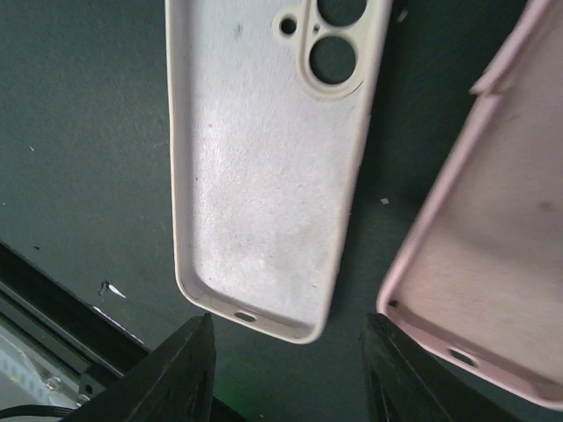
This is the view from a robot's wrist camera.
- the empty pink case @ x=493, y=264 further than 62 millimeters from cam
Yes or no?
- yes
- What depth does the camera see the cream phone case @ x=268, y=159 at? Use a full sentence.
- The estimated depth of the cream phone case @ x=268, y=159 from the camera is 138 millimeters.
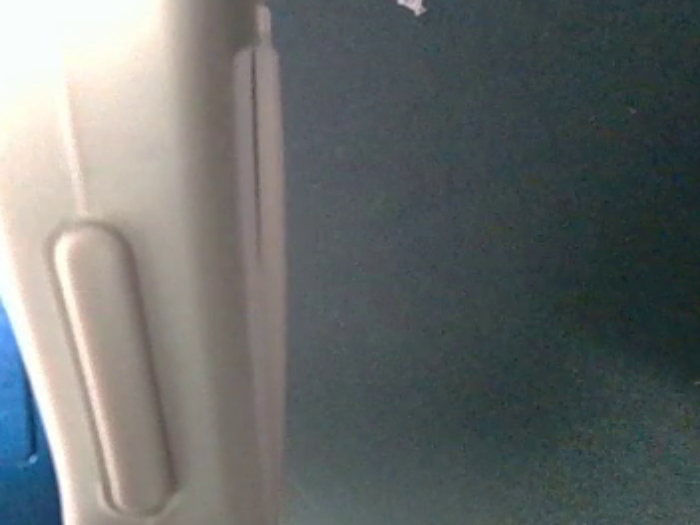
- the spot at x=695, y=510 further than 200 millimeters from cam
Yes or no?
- no
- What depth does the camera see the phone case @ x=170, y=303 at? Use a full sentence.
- The estimated depth of the phone case @ x=170, y=303 from the camera is 45 millimeters.
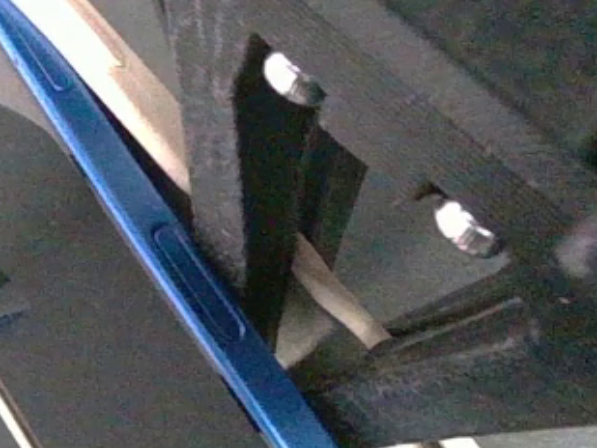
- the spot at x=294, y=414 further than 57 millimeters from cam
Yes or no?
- yes
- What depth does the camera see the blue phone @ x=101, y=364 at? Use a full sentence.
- The estimated depth of the blue phone @ x=101, y=364 from the camera is 119 millimeters.
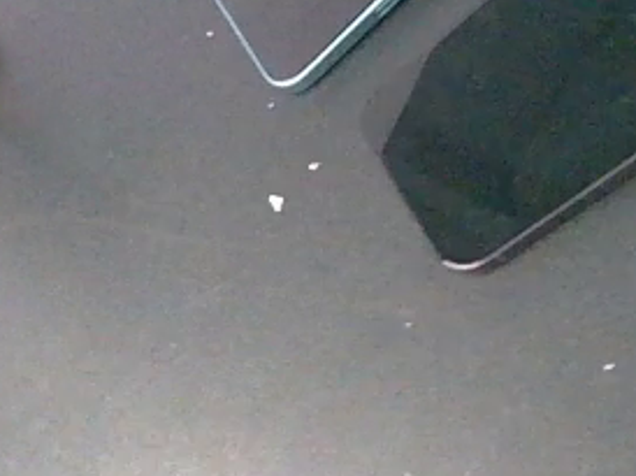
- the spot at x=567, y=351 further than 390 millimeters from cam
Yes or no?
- no
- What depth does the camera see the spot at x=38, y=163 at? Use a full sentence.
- The estimated depth of the spot at x=38, y=163 from the camera is 386 millimeters.
